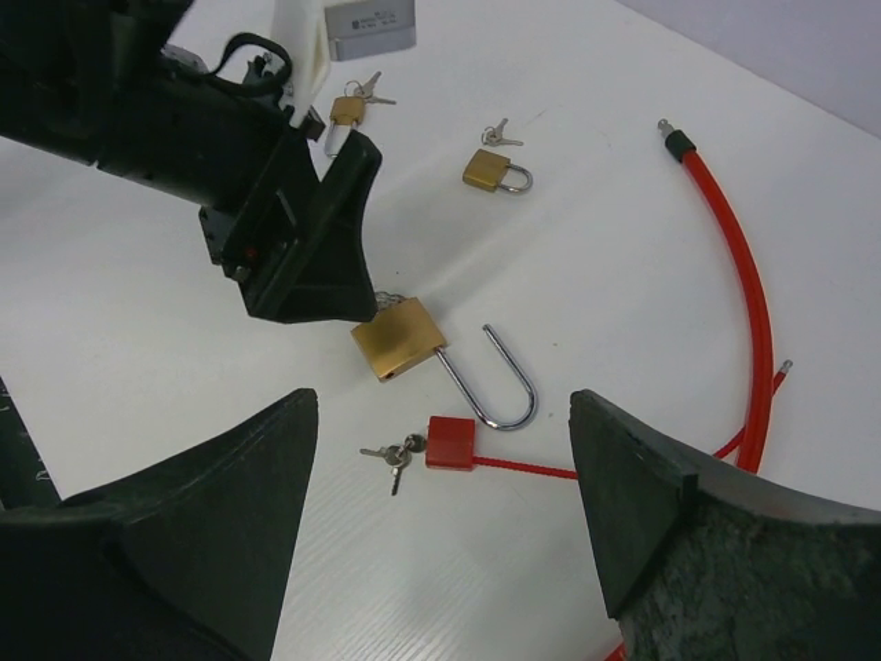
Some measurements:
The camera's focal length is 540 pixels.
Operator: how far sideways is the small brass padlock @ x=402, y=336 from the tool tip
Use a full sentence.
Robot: The arm's lateral step to align the jaws with the small brass padlock @ x=402, y=336 is 31 mm left.
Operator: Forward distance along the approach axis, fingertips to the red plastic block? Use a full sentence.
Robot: Depth-wise, along the approach, the red plastic block lies in front of the fingers by 98 mm.
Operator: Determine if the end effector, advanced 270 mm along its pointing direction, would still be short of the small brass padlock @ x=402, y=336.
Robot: Nope.
